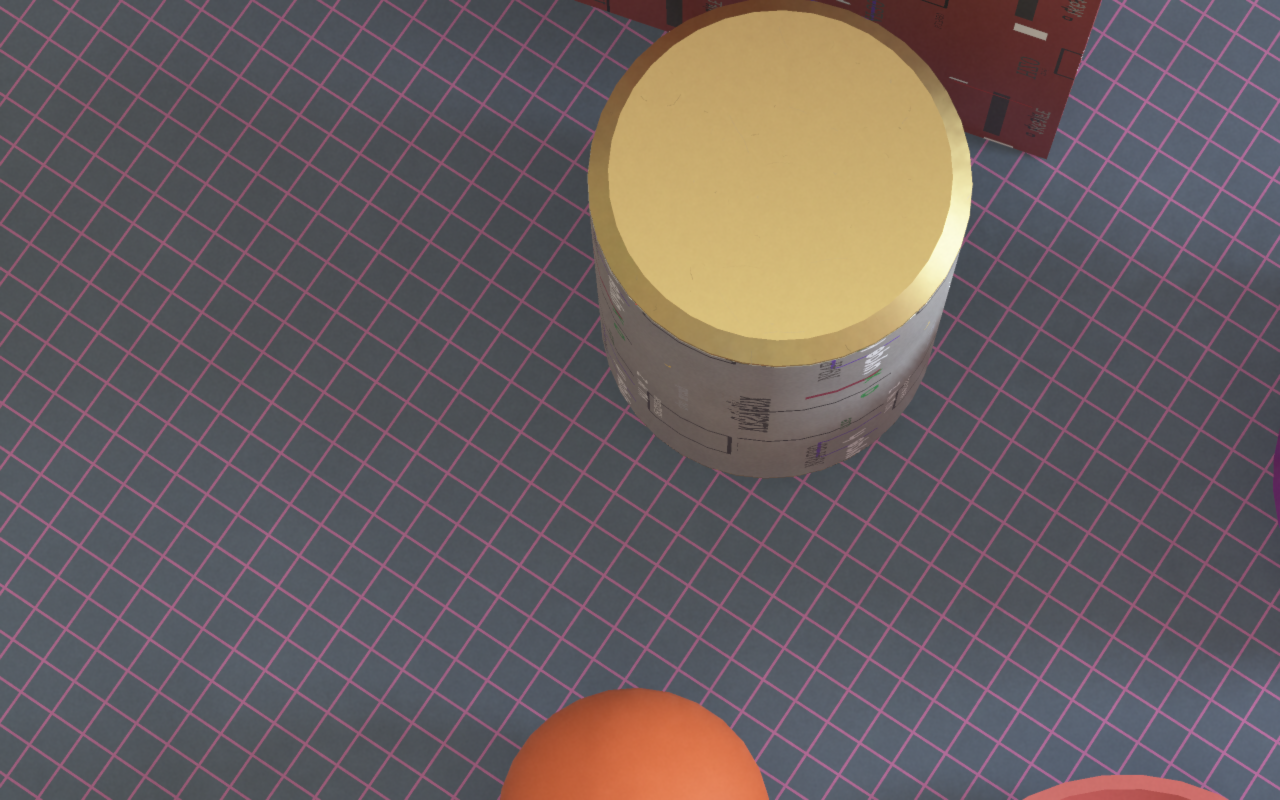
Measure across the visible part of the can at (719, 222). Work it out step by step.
Real span ≈ 7.2 cm
Edge pixels: (588, 185), (949, 287)
Span in the image = √((949 - 588)² + (287 - 185)²) = 375 px
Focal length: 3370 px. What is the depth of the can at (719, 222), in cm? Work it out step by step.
Depth = focal length × real span / span in the image = 3370 × 7.2 / 375 = 64.7 cm
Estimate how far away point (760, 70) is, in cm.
64.9
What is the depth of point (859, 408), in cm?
69.2
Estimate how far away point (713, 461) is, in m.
0.732
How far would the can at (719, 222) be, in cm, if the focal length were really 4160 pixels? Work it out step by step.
Depth = focal length × real span / span in the image = 4160 × 7.2 / 375 = 79.9 cm
